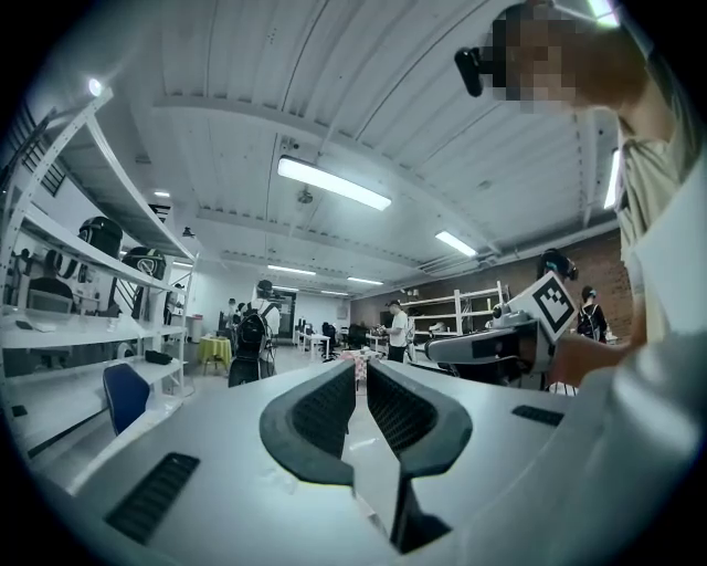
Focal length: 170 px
Q1. So how far away from us is the surface at (359, 318) in this picture (m)? No need to be exact.
A1. The surface at (359, 318) lies at roughly 5.4 m from the camera.

Q2. which is deeper the surface at (215, 242) or the surface at (218, 279)
A2. Between the surface at (215, 242) and the surface at (218, 279), the one lying at greater depth is the surface at (218, 279).

Q3. How distant is the surface at (371, 161) from the surface at (456, 189) (m)? No need to be exact.
A3. Straight-line distance, the surface at (456, 189) to the surface at (371, 161): 1.3 m.

Q4. For the surface at (486, 303) and the surface at (371, 161), which is farther from the camera?
A4. Between the surface at (486, 303) and the surface at (371, 161), the greater distance from the camera belongs to the surface at (486, 303).

